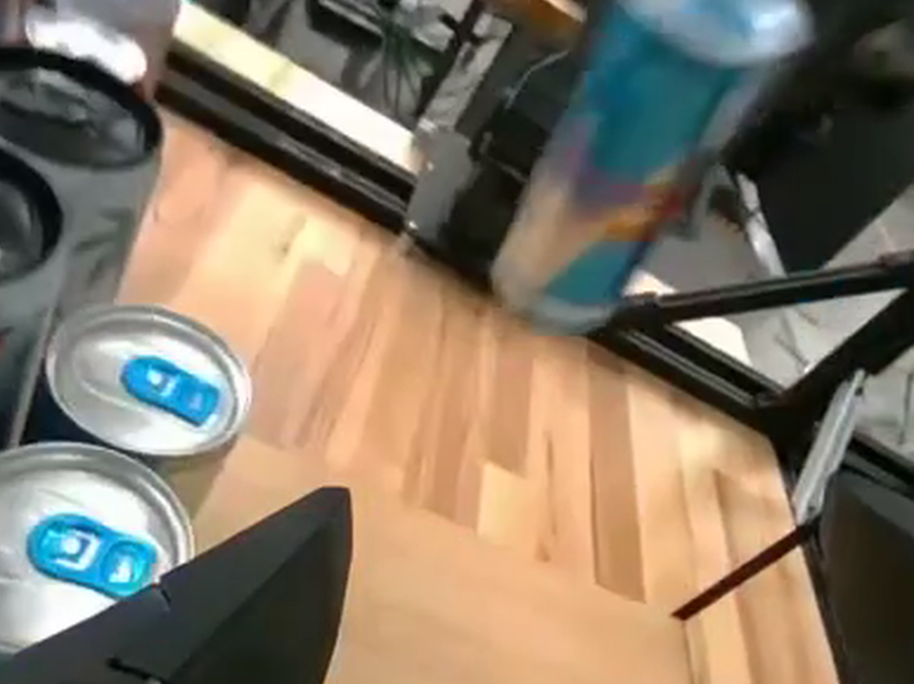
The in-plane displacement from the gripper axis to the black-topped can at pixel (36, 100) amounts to 5.7 in to the left and 2.3 in up.
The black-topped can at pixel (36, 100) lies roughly 8.2 in from the fingertips.
